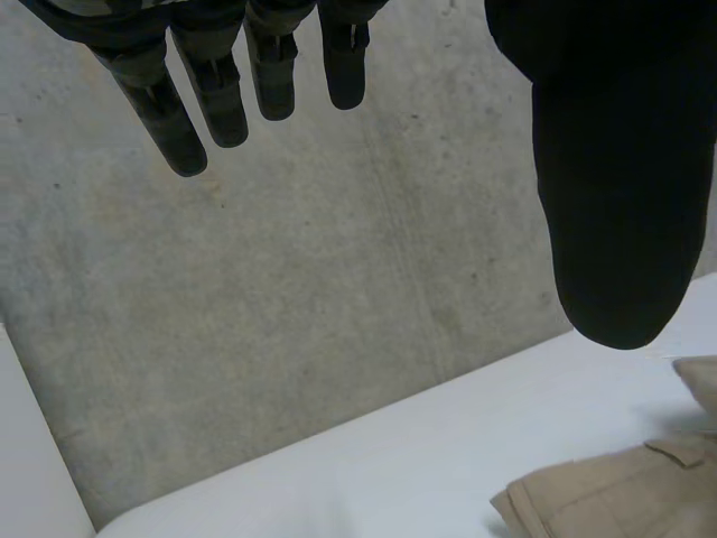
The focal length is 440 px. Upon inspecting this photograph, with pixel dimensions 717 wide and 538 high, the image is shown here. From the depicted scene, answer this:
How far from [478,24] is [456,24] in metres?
0.04

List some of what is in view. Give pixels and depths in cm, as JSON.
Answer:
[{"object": "grey wall", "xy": [279, 279], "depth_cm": 66.5}]

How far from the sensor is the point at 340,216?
676 millimetres

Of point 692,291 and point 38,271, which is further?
point 692,291

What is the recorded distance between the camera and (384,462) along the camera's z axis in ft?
1.89

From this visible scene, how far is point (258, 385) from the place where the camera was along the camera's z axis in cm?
67.1

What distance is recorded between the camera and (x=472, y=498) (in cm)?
47.5

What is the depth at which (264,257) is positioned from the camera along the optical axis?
0.66 meters

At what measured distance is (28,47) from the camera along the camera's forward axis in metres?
0.57

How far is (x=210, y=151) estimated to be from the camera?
63.0cm

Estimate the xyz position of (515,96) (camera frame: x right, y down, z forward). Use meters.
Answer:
(0.257, -0.290, 0.720)

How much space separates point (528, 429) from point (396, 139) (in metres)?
0.46

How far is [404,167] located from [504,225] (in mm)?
197

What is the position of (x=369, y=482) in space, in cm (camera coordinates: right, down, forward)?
(1.2, 26.3, 54.9)

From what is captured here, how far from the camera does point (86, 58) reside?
23.08 inches

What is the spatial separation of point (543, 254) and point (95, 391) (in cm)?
73.5
